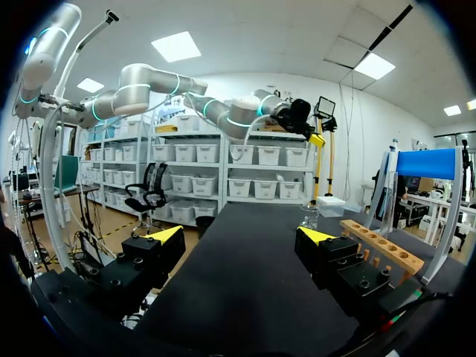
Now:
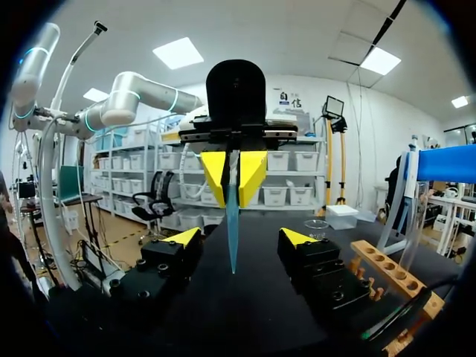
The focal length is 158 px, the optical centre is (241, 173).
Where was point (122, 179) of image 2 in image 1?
[114, 171]
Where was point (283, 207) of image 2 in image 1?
[273, 200]
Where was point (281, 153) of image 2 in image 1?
[272, 148]
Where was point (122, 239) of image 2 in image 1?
[114, 231]
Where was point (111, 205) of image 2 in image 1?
[102, 197]
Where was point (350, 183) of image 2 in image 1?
[338, 180]
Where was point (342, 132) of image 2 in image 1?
[332, 131]
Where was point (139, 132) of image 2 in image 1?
[133, 123]
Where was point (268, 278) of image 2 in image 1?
[273, 251]
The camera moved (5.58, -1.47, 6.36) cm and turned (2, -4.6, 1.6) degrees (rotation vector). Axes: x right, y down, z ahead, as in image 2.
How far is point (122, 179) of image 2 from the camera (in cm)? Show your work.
In image 1: (114, 171)
Lens distortion: too large to triangulate
Depth ≈ 228.0 cm
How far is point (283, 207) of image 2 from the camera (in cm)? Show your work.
In image 1: (273, 200)
Lens distortion: small
Corrected for the turn = (273, 200) rotated by (-2, 4.6, -1.6) degrees = (288, 205)
Parallax in x = 288 - 283 = 5 px, too small to triangulate
Depth ≈ 180.1 cm
